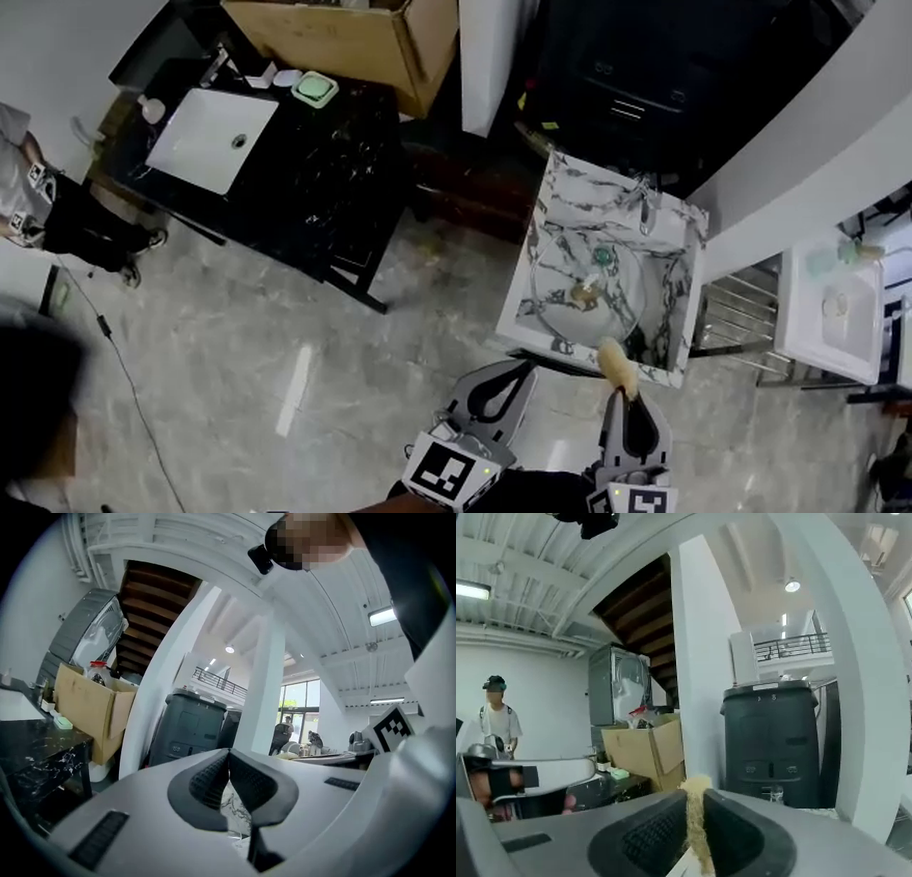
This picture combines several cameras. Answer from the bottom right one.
What is the distance between the camera and pixel 774,758 (metres)? A rough figure will do. Leave out the unit. 0.7
Looking at this photo, would you say pixel 721,630 is nearer to the camera than the sponge at 696,833? no
Which is closer to the camera if you compare pixel 708,671 and pixel 800,659? pixel 708,671
Depth to pixel 577,747, please. Measure in metres. A rough figure will do. Leave out the unit. 2.6
